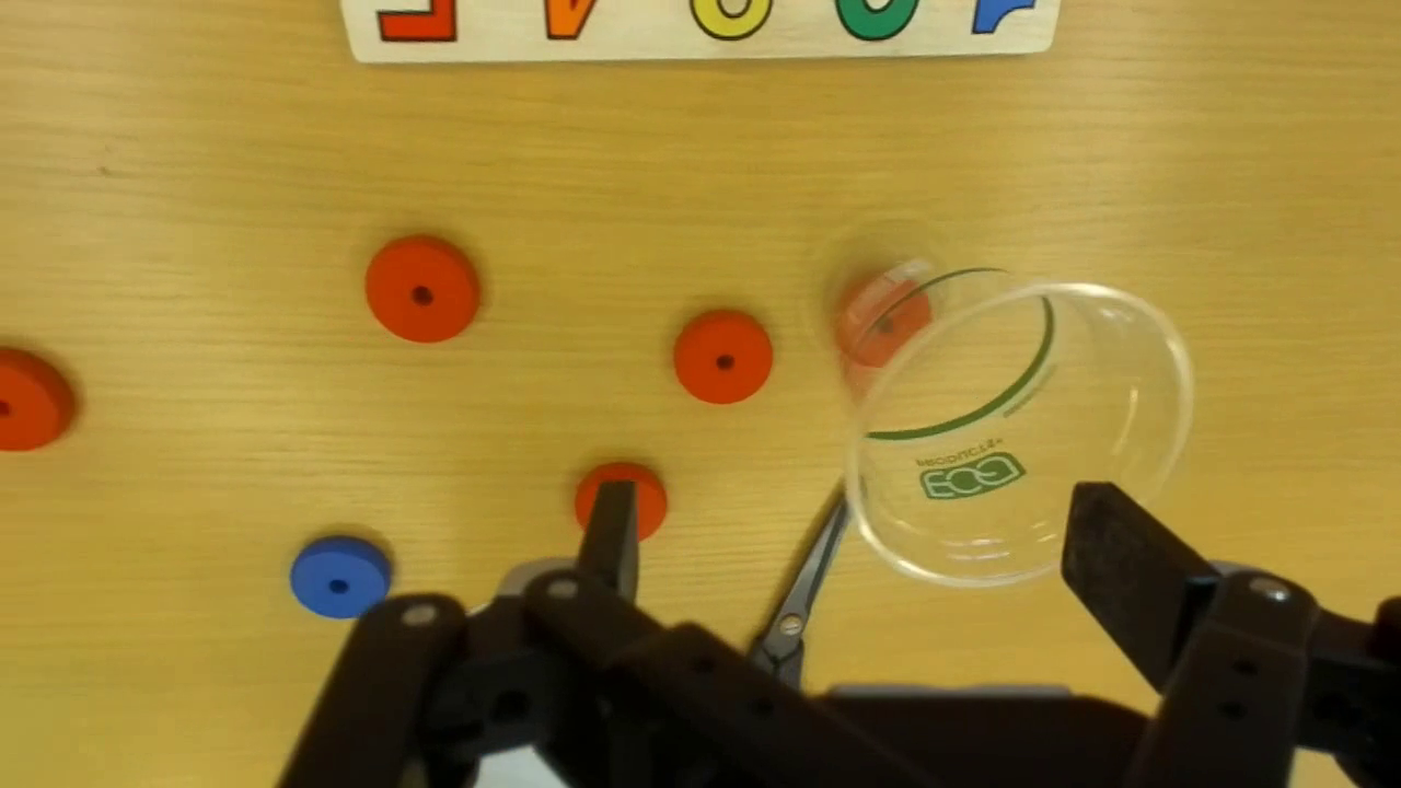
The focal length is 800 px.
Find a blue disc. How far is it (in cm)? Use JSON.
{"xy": [345, 571], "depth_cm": 32.6}
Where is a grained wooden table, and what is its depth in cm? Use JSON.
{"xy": [165, 196], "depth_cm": 25.6}
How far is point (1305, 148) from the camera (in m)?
0.300
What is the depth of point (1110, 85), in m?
0.279
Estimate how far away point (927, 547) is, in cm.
37.3
